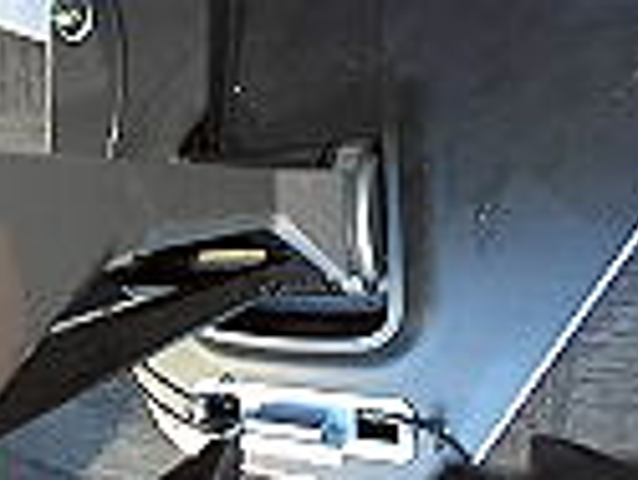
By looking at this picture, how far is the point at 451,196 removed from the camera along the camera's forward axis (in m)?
0.39

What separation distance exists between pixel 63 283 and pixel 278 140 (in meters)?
0.36

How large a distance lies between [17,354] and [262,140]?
382mm

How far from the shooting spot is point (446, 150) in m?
0.39

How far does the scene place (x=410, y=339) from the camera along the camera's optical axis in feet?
1.30

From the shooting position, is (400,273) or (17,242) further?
(400,273)

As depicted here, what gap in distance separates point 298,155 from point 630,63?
263 mm

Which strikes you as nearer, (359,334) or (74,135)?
(359,334)

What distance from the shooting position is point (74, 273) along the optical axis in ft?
0.42

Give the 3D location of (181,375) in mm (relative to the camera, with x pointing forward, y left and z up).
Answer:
(478, 149, -146)

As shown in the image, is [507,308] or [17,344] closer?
[17,344]

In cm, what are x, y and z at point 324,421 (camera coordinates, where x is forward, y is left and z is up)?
(41.9, -0.5, -17.1)

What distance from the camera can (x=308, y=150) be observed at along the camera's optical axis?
14.10 inches

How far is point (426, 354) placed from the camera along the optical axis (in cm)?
39.1

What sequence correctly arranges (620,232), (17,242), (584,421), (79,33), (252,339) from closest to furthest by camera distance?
(17,242), (620,232), (252,339), (79,33), (584,421)

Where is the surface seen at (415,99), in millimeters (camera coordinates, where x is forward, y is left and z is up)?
(396, -86, 124)

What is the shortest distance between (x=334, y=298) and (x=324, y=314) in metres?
0.02

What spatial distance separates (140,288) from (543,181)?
313 mm

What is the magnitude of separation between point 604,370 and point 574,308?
0.36 meters

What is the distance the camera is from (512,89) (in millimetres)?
369

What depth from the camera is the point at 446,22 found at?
15.27 inches

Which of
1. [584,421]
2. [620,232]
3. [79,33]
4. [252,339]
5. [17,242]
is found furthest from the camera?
[584,421]

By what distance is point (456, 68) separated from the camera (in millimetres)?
385
